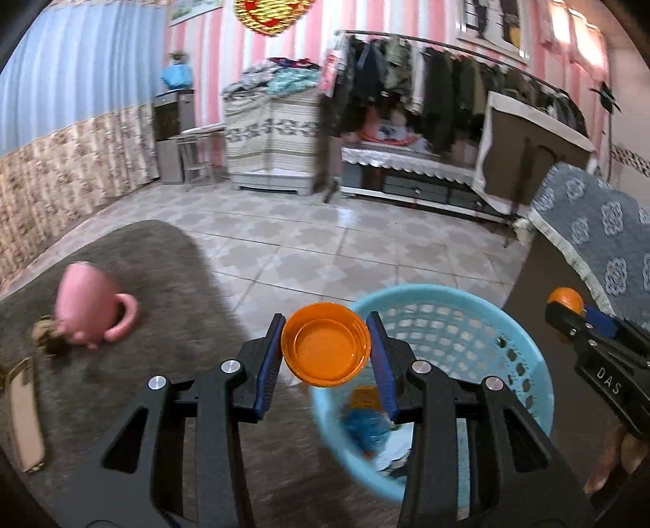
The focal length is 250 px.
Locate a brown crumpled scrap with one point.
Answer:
[47,335]

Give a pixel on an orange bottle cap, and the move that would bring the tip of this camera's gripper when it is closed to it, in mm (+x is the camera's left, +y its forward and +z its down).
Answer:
[325,343], offset (0, -26, 2)

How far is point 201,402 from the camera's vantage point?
55 mm

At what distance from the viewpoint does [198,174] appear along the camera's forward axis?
2312 mm

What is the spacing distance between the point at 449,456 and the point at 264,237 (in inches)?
54.65

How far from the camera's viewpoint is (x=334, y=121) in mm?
1485

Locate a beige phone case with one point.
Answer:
(24,410)

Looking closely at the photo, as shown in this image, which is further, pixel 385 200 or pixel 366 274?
pixel 385 200

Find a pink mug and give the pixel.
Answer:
(87,301)

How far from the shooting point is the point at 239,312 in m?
0.896

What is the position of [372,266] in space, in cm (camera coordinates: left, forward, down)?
(-22.3, 118.2, 3.7)

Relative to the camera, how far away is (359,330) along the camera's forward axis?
0.106 meters

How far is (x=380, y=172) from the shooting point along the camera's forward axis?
5.824 feet

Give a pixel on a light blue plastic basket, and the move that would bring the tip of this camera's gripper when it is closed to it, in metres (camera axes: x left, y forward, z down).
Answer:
[524,345], offset (-0.228, 0.076, 0.065)

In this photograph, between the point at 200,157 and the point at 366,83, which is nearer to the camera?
the point at 366,83

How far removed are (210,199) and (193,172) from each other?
0.748 m

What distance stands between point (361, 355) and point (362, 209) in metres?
1.715

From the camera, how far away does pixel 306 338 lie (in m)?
0.106

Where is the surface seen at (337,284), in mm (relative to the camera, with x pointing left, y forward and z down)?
(-51, 1060, 110)

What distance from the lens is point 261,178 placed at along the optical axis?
6.223 ft

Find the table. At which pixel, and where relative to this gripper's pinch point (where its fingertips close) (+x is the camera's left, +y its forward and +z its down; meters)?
[154, 260], offset (0.230, 0.152, -0.032)

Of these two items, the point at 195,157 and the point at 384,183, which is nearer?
the point at 384,183

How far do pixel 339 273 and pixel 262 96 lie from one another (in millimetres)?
1403
